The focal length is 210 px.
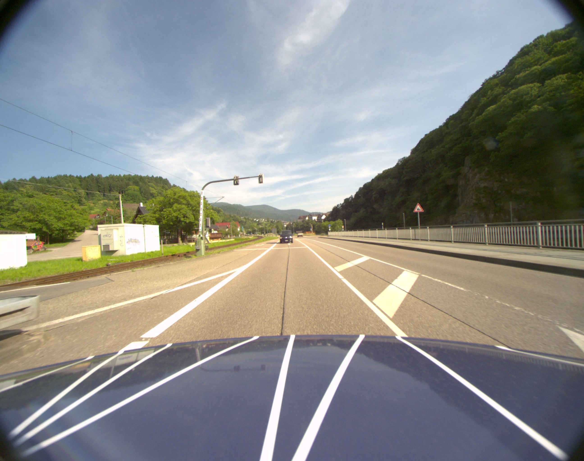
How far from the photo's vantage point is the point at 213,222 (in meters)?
51.3

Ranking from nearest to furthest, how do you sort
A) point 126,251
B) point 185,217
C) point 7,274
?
point 7,274 < point 126,251 < point 185,217

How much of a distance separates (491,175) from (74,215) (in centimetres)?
11671

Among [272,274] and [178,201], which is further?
[178,201]

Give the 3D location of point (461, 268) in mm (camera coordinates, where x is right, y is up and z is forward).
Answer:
(6297, -1344, 7667)

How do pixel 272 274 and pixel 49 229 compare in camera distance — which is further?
pixel 49 229

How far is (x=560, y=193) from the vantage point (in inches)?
2039

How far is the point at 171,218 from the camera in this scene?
40478 mm

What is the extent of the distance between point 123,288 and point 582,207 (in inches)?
3310

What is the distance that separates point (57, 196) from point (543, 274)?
288 ft

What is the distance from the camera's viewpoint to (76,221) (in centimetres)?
4574

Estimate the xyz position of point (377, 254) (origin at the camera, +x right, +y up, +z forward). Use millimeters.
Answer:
(5139, -1349, 12569)

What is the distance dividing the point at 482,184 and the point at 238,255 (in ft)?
284

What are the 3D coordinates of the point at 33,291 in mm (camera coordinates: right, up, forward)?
(-8856, -1994, 7002)

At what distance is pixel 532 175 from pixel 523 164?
13.1 ft

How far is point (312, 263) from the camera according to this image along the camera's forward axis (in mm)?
10451

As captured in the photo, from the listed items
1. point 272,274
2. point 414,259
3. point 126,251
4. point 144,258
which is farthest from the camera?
point 126,251

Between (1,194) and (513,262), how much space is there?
91.6m

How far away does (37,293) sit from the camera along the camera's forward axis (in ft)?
21.8

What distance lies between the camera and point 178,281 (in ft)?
24.8

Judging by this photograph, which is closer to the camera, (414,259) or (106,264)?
(414,259)

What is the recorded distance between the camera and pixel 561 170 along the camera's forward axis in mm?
50520

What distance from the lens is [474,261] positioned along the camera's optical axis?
8.60 m
